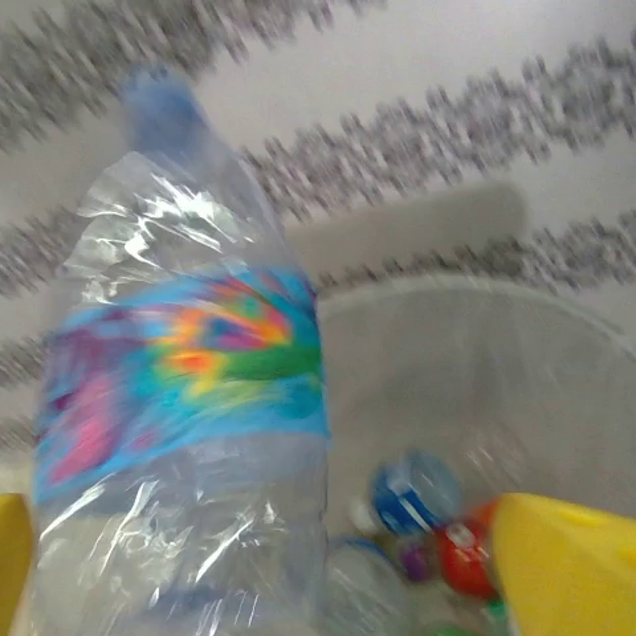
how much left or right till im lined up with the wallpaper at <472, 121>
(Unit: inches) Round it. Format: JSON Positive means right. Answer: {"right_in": 6}
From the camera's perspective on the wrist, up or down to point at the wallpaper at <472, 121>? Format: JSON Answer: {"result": "up"}
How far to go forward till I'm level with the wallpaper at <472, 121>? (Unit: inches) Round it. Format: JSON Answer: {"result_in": 12}
